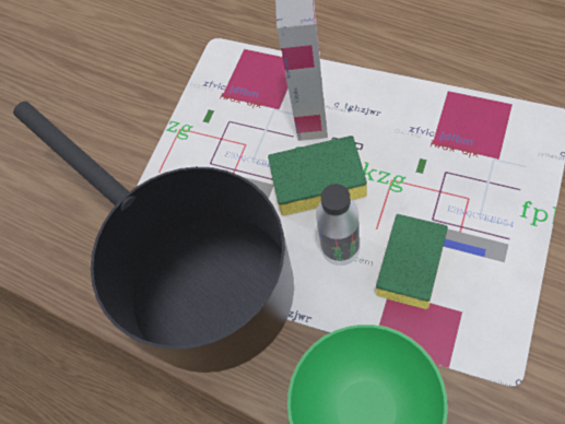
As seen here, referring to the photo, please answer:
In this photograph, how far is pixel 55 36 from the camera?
0.959 metres

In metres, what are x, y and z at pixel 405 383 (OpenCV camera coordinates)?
(0.130, 0.180, 0.656)

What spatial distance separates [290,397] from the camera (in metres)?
0.620

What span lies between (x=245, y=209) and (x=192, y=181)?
0.237 feet

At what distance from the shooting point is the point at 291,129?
830 mm

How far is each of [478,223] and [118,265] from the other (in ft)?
1.371

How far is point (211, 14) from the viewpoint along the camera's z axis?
0.941m

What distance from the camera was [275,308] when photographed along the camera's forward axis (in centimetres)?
64.6

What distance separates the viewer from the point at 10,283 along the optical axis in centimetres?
78.1

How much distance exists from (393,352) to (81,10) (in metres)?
0.700

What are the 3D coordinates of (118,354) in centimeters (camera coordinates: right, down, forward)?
(-36.3, 31.6, 140.1)

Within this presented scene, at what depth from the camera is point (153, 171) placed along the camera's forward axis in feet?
2.712

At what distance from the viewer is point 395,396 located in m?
0.658

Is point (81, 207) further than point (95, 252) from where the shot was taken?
Yes

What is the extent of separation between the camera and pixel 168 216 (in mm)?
752

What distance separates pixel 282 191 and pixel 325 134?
112 millimetres

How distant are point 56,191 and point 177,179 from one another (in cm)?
22.5

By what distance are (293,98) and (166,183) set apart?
17.8 cm

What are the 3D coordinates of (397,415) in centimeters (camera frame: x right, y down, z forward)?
(12.0, 21.3, 64.9)
